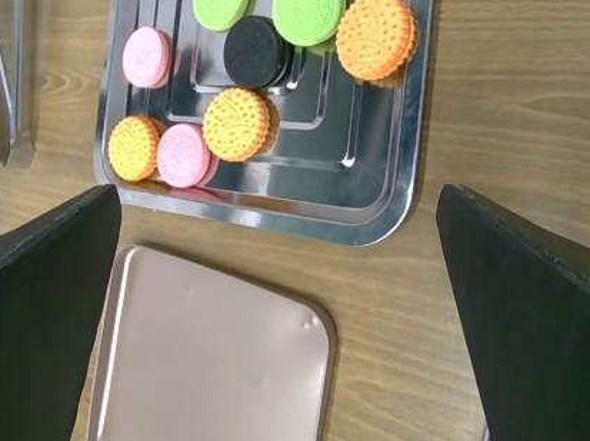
After trading the spots of the pink cookie @ (145, 62) and the dotted orange cookie @ (236, 119), which way would the pink cookie @ (145, 62) have moved in the picture, left or right?
1. right
2. left
=> 1.
With the picture turned half a revolution, where would the gripper lie relative to the pink cookie @ (145, 62), right or left?
1. left
2. right
=> 1.
